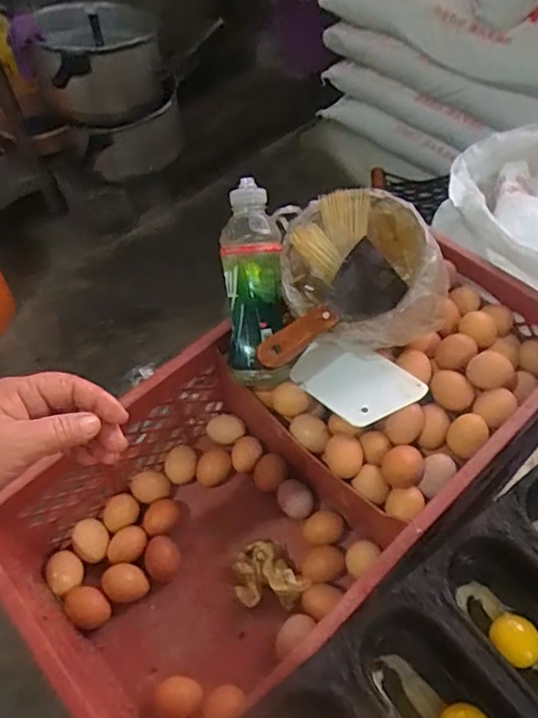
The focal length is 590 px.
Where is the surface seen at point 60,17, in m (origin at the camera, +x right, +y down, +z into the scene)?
(-0.536, -0.876, 1.514)

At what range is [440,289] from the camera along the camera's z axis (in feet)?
2.087

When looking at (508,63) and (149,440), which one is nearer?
(149,440)

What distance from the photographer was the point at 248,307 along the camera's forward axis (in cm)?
66.1

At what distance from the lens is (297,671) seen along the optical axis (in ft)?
1.472

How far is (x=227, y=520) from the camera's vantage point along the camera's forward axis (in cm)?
73.2

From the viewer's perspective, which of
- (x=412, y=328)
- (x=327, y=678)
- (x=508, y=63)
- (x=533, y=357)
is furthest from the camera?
(x=508, y=63)

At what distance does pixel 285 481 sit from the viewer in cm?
72.4

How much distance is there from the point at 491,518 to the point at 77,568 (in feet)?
1.533

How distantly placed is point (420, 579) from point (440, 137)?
1456 mm

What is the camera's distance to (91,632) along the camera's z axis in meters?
0.662

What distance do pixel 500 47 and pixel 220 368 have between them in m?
1.138

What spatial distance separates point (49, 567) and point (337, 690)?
0.389m

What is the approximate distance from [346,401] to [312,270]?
0.512 ft

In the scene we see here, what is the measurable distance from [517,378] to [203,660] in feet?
1.633

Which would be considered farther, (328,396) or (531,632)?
(328,396)

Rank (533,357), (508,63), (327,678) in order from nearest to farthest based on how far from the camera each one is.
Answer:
(327,678)
(533,357)
(508,63)

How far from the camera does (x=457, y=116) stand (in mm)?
1556

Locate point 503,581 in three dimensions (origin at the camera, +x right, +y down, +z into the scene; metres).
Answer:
(0.198, 0.188, 0.492)

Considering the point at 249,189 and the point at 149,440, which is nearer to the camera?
the point at 249,189

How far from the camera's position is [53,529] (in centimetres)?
68.9

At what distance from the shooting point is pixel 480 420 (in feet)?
2.097

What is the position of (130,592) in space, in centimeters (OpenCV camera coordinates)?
(-16.1, 27.3, 68.1)
